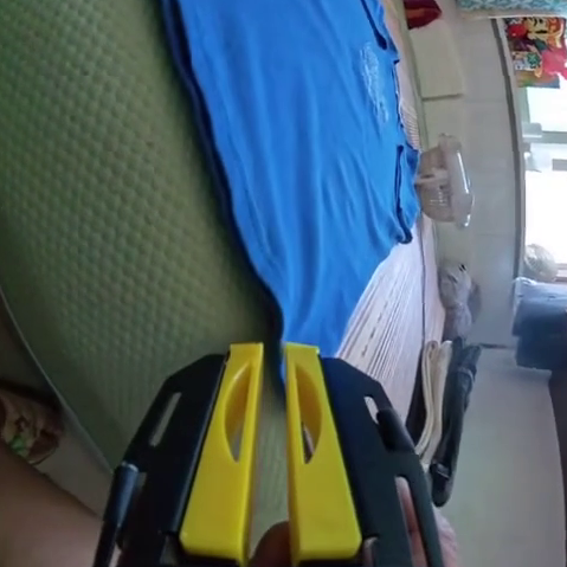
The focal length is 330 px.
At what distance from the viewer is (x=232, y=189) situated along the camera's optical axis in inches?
8.74

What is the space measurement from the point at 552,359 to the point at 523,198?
3.620 ft

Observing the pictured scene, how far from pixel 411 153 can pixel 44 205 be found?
0.91 m

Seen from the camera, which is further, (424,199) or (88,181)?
(424,199)

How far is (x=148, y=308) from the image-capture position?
0.20 metres

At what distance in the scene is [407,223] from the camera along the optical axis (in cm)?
70.3

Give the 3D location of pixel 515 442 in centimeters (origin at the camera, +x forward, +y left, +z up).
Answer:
(162.7, -147.0, -90.4)

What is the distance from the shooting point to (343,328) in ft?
1.23

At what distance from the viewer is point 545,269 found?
208.6 centimetres

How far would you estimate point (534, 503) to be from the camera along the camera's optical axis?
1.22m

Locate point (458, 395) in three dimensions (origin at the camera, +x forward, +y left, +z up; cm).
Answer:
(85.7, -51.6, -30.5)

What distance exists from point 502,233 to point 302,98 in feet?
7.80

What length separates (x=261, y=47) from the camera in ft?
0.86

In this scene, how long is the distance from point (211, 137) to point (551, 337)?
2437 millimetres

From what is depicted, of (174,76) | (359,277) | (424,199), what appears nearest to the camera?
(174,76)

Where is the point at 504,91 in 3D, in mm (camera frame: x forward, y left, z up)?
(1733, -1409, 1294)

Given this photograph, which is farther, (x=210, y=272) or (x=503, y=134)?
(x=503, y=134)

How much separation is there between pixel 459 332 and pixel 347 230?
214.7 cm

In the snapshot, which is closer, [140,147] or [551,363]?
[140,147]

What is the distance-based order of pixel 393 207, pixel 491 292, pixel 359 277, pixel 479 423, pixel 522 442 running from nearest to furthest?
pixel 359 277
pixel 393 207
pixel 522 442
pixel 479 423
pixel 491 292

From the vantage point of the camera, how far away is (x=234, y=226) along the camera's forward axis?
0.23m

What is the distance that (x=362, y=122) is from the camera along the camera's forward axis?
1.653 feet

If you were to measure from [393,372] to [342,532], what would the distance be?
621 millimetres
